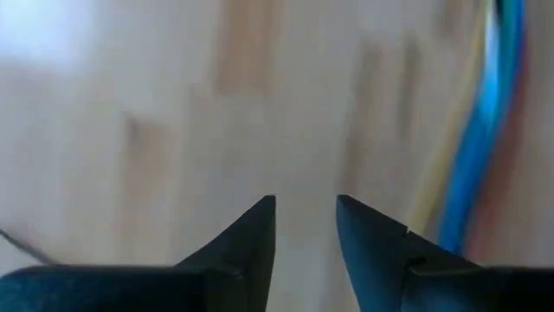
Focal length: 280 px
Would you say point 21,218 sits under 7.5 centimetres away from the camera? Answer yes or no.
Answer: No.
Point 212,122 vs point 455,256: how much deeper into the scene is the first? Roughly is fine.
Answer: 9 centimetres.
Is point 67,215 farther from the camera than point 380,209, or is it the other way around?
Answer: Point 67,215.
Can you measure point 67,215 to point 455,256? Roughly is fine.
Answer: 20 centimetres.
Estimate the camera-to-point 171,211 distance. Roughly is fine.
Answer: 16 centimetres.
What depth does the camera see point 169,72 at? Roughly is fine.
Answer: 16 centimetres.
